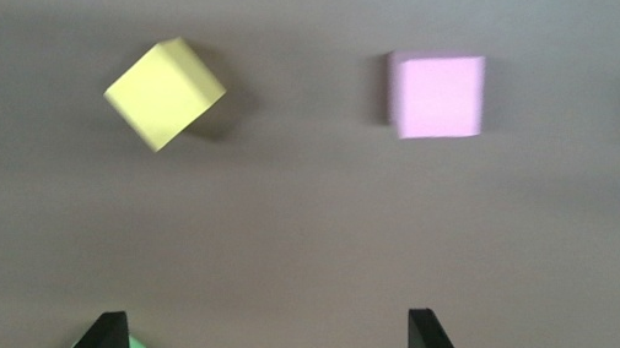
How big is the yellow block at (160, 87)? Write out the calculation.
Real size ≈ 6.2 cm
Endpoints: (136, 60), (192, 122)
Size in pixels = √((192 − 136)² + (122 − 60)²) = 84 px
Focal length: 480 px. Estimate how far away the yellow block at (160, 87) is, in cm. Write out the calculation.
Distance from the camera = focal length × real size ÷ size in pixels = 480 × 6.2 ÷ 84 = 35.4 cm
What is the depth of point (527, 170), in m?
0.443
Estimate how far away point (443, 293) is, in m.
0.488
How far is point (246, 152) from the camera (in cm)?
45.1
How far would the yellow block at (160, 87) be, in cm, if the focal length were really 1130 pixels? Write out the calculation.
Distance from the camera = focal length × real size ÷ size in pixels = 1130 × 6.2 ÷ 84 = 83.4 cm
